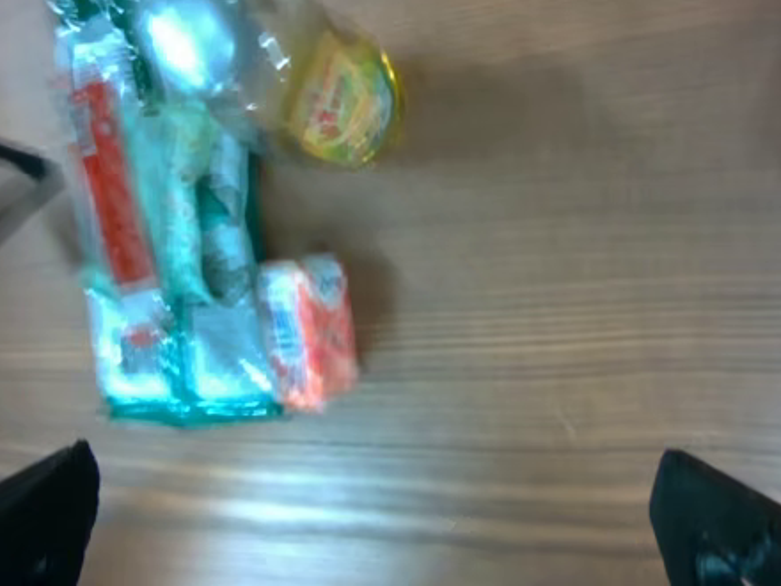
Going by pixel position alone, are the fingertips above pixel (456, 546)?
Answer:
Yes.
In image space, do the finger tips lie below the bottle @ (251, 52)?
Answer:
Yes.
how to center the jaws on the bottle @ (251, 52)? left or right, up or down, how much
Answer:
3.9 cm left, then 5.7 cm up.
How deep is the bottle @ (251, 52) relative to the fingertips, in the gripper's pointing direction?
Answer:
Around 11.9 cm.
